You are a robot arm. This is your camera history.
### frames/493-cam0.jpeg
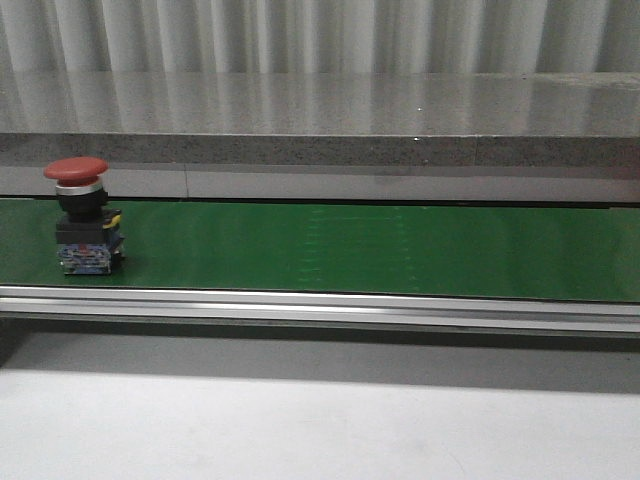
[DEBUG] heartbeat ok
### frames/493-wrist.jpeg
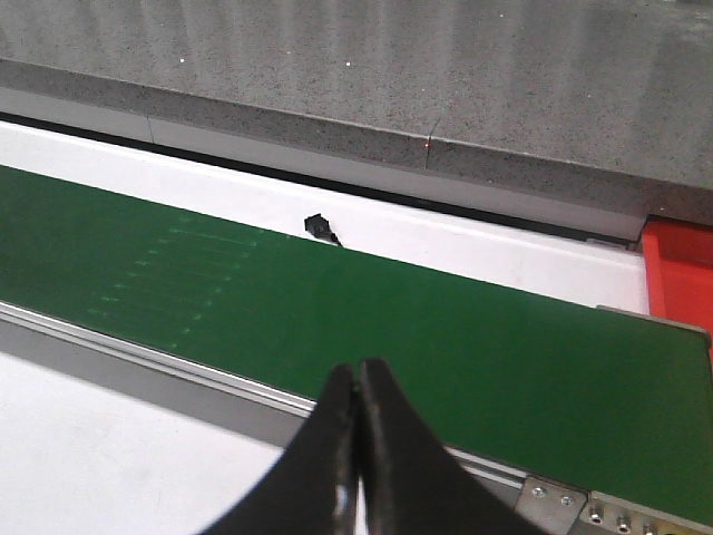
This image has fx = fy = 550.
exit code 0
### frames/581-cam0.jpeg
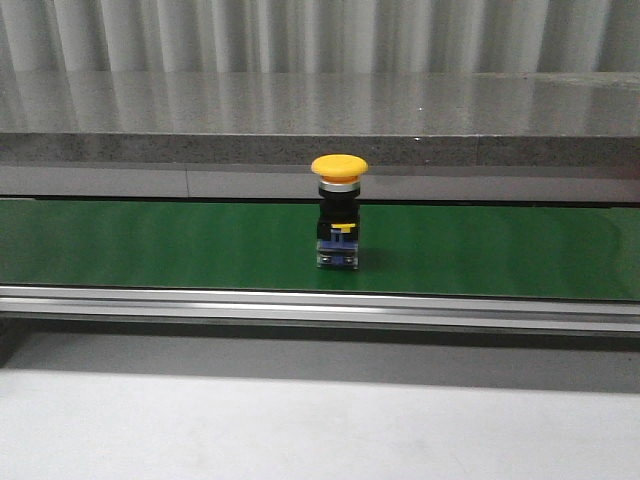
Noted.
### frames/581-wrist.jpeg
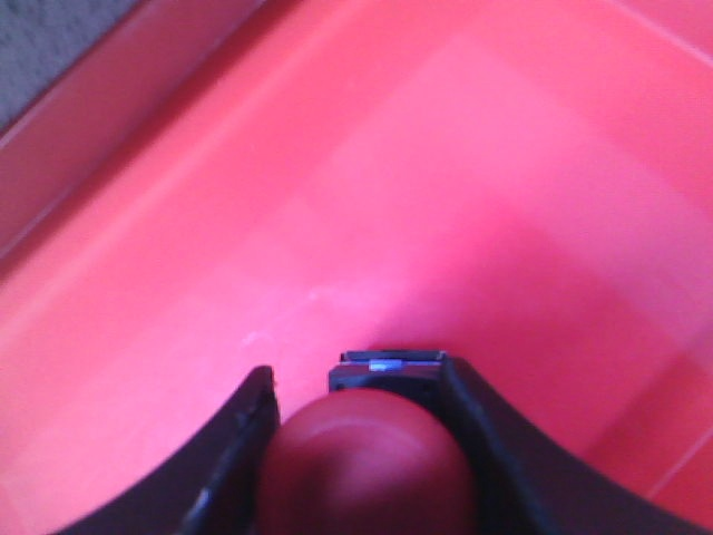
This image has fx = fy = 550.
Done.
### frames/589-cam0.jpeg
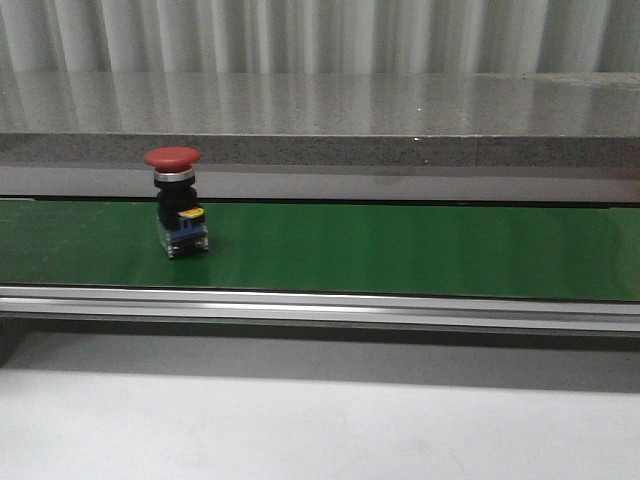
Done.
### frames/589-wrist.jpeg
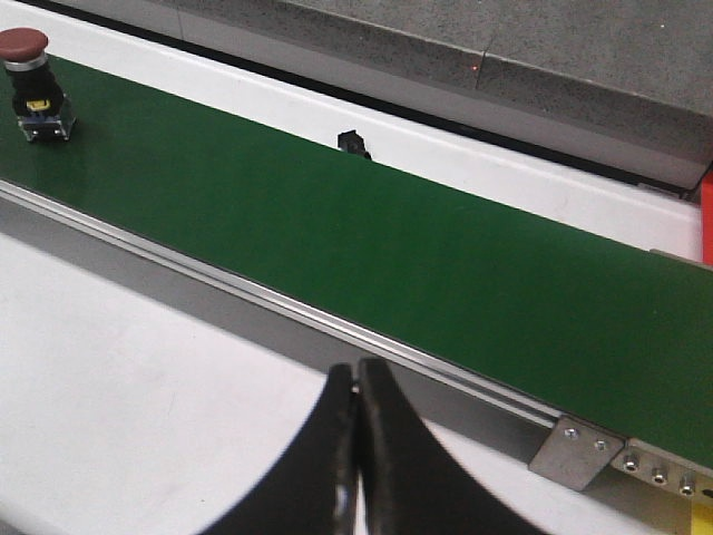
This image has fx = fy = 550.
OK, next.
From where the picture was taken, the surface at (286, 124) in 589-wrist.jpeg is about 57 cm away.
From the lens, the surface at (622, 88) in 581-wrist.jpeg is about 18 cm away.
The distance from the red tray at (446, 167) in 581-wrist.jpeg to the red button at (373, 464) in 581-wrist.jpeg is 12 cm.
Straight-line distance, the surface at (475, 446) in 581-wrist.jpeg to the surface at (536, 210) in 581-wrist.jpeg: 11 cm.
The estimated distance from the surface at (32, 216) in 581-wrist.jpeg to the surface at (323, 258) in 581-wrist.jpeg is 12 cm.
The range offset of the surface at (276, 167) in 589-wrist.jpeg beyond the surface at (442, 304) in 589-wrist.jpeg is 8 cm.
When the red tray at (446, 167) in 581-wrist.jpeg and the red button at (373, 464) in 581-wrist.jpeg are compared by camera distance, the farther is the red tray.
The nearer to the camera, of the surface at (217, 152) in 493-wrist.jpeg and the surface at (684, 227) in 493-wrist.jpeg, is the surface at (684, 227) in 493-wrist.jpeg.
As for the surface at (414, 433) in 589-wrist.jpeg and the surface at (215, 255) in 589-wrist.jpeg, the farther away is the surface at (215, 255) in 589-wrist.jpeg.
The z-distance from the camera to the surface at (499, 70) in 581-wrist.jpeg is 19 cm.
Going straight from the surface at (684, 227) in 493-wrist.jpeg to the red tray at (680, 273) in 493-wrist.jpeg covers 5 cm.
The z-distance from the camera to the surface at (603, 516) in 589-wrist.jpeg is 32 cm.
